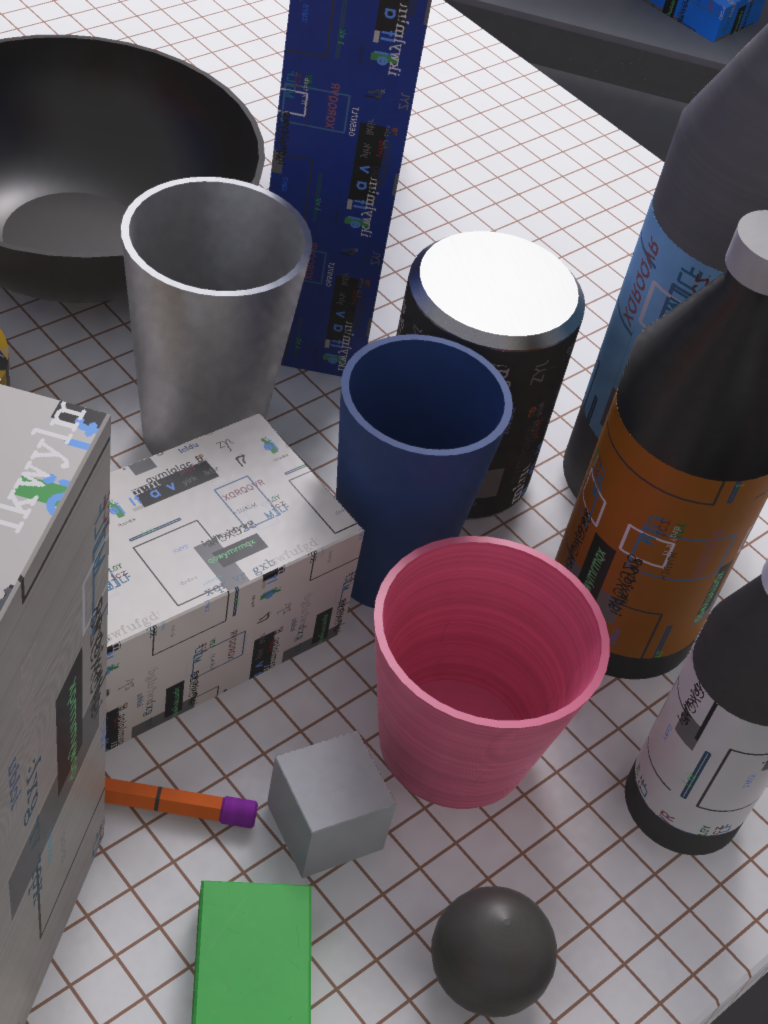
Does the cup at x=203, y=332 sit beyond the 1m mark from the camera?
no

i need the depth for the bowl at x=101, y=154
No need to be exact.
about 0.78m

does point x=566, y=505 sit closer to the lens than the box at x=218, y=571 does
no

Point x=574, y=324 is how far from the camera? No need to be exact.
about 0.59m

I want to know how far point x=378, y=241 is from the camera. No need to be exact.
about 0.65m

Depth check: is point x=733, y=127 in front of point x=131, y=450 from the camera's point of view?
yes

